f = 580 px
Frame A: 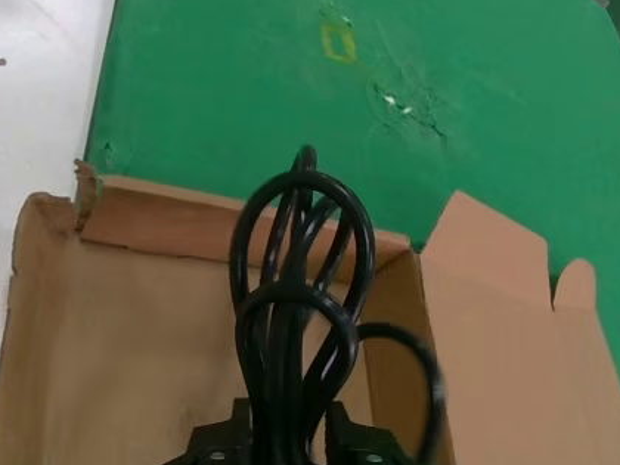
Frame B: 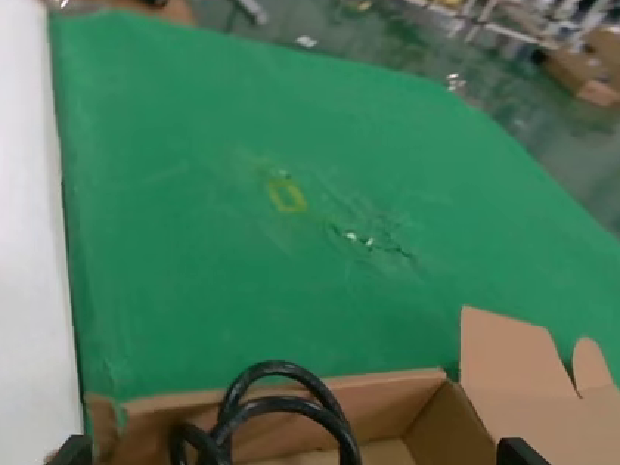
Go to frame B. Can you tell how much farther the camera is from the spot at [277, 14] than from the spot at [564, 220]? Approx. 2835 millimeters
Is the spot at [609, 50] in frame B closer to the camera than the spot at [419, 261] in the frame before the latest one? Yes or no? No
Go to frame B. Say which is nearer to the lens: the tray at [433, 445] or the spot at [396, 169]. The tray at [433, 445]
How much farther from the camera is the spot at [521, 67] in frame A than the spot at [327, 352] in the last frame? 232 millimeters
